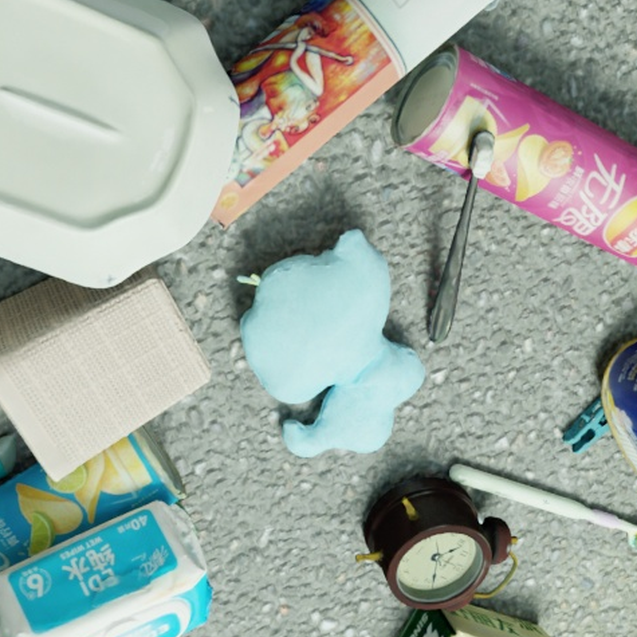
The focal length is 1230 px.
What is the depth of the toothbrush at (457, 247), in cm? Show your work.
Edges: (487, 131), (436, 341)
Real size across the line of sight ≈ 13.4 cm
Size in the image = √((487 − 436)² + (341 − 131)²) = 216 px
Distance from the camera = focal length × real size ÷ size in the image = 1230 × 13.4 ÷ 216 = 76.3 cm
